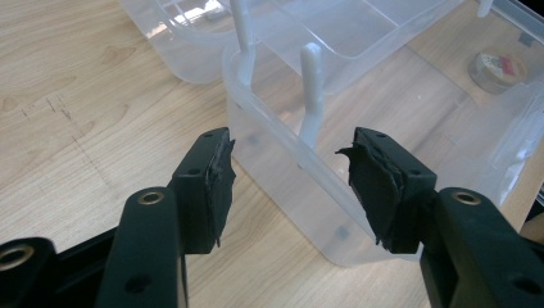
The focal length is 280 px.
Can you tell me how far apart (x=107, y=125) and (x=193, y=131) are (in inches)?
3.07

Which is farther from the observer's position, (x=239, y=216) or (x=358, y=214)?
(x=239, y=216)

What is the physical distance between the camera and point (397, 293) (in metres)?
0.235

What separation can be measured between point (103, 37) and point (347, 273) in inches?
13.58

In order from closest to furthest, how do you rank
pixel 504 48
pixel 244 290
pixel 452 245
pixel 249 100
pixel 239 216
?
pixel 452 245 → pixel 249 100 → pixel 244 290 → pixel 239 216 → pixel 504 48

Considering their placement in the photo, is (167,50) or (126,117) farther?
(167,50)

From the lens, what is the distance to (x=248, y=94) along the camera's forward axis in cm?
17.6

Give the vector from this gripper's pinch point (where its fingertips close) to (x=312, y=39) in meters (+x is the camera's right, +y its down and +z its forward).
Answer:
(0.015, -0.052, 0.029)

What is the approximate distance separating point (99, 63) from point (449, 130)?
40.0cm

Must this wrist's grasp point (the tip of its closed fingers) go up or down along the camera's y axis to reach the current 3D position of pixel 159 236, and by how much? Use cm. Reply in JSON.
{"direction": "down", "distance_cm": 2.3}

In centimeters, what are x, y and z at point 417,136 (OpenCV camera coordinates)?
(16.7, -2.0, 31.8)

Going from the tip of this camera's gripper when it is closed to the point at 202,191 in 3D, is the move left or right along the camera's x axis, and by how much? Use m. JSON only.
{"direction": "left", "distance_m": 0.024}

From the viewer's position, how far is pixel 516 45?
0.445 meters

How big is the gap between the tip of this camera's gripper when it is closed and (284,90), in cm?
21.7

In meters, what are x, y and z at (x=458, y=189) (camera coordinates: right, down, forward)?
(0.051, 0.010, 0.075)

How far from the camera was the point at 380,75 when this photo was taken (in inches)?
13.92

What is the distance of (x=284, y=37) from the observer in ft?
0.501

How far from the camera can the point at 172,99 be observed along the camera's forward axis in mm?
283

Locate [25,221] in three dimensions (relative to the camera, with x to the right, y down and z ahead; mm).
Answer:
(-188, 51, 210)

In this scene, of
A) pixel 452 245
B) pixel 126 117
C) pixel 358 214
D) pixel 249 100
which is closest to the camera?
pixel 452 245

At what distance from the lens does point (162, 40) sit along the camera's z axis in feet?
1.029

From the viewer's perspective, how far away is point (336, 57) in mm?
134

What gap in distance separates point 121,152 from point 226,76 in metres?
0.133

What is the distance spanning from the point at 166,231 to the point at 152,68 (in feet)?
0.914

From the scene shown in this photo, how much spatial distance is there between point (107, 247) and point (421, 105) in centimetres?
36.3

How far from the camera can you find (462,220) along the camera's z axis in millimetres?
63

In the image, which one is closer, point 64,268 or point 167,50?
point 64,268
